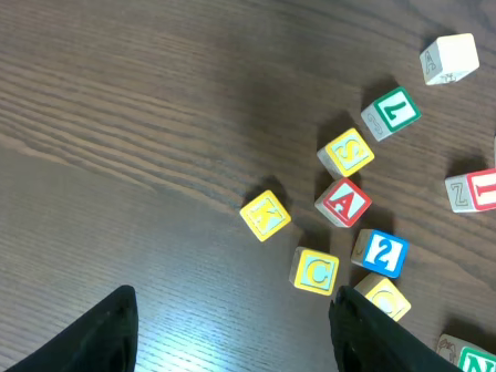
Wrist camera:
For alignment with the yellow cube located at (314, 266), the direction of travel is right.
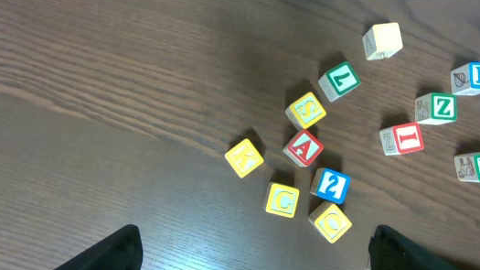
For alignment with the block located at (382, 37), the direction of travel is right.
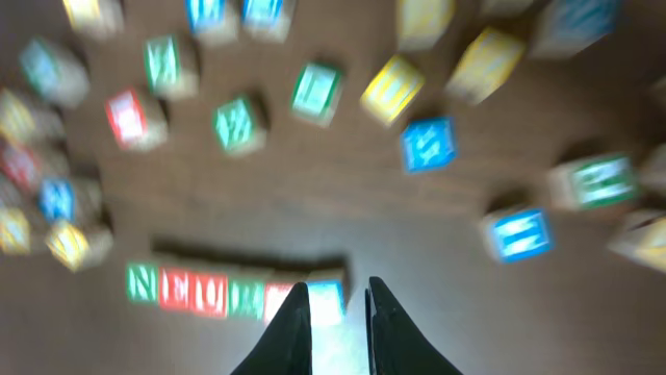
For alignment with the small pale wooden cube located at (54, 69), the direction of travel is left.
